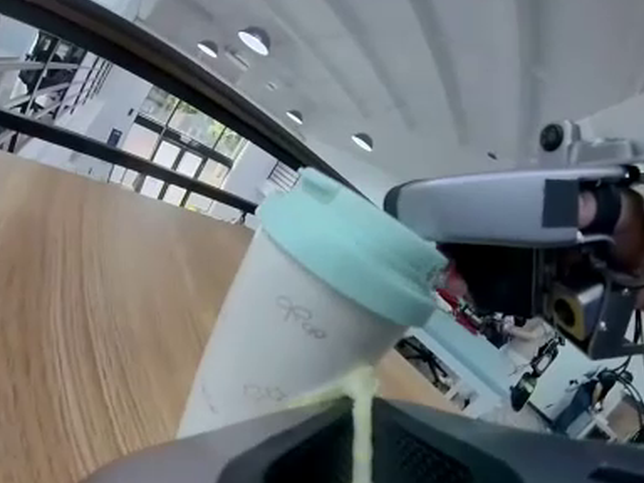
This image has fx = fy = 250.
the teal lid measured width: 2.9 cm
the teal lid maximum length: 6.7 cm
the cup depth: 7.7 cm
